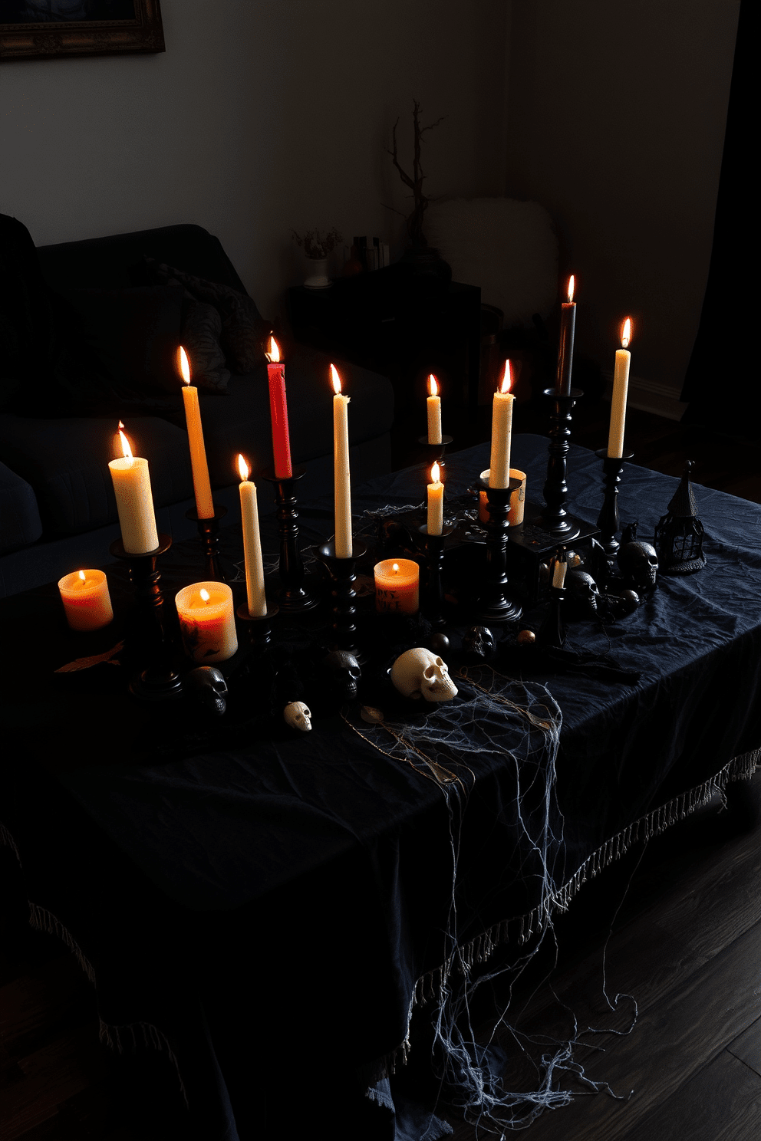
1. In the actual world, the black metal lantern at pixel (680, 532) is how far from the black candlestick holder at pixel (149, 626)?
77 cm
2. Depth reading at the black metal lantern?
184 cm
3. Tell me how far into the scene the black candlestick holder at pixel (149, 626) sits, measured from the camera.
155 cm
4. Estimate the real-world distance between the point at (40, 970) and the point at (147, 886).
56 cm
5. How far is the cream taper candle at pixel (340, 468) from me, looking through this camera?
155 cm
